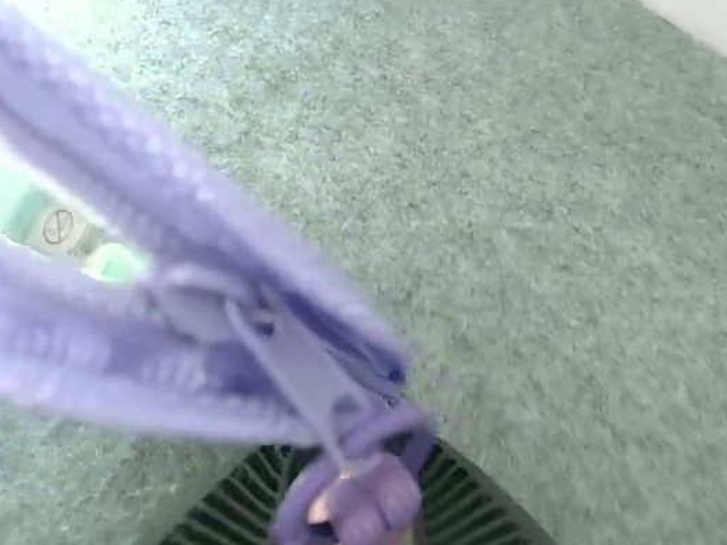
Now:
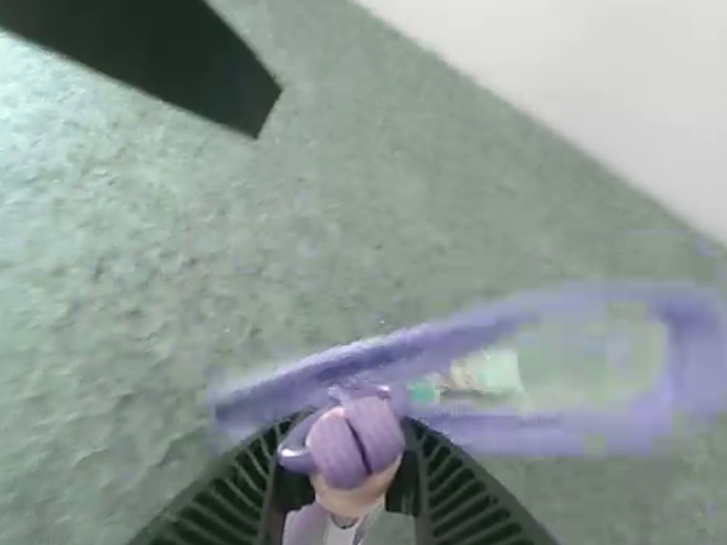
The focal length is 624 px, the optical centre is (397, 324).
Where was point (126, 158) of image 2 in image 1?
[260, 116]
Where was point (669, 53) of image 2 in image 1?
out of view
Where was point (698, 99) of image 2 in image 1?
out of view
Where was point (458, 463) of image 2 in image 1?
on the gripper
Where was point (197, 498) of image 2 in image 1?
on the gripper
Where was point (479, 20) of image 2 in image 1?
out of view
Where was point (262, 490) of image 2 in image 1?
on the gripper
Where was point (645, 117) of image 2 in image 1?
out of view
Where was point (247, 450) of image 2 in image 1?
on the gripper
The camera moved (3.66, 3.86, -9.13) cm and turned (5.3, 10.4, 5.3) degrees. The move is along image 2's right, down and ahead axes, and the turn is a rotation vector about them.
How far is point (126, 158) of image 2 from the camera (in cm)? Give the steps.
In image 1: (260, 116)
Lens distortion: small
Without the rotation = (260, 116) rotated by (-5.3, -10.4, -5.3) degrees = (123, 187)
Disparity in y = 187 − 158 = 29 px
Pixels from centre = 187 − 324 = -137 px
Depth = (focal length × move down − pixels from centre × move ahead) / disparity = (624 × 3.86 − (-137) × (-9.13)) / 29 = (2408.64 − 1250.81) / 29 = 1157.83 / 29 = 39.9 cm
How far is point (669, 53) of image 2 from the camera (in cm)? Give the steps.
In image 1: out of view, so can't triangulate
Depth by eye ≈ 42.6 cm
